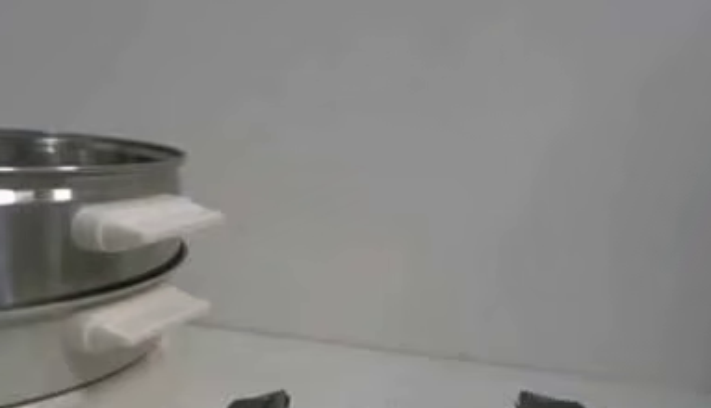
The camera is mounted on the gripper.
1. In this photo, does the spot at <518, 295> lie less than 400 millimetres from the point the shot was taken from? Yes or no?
No
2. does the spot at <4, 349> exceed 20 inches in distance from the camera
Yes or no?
No
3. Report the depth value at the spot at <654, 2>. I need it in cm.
~57.5 centimetres
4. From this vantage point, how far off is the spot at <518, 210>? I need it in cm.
~62.6 centimetres
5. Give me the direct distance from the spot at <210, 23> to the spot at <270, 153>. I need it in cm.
~15.1 centimetres
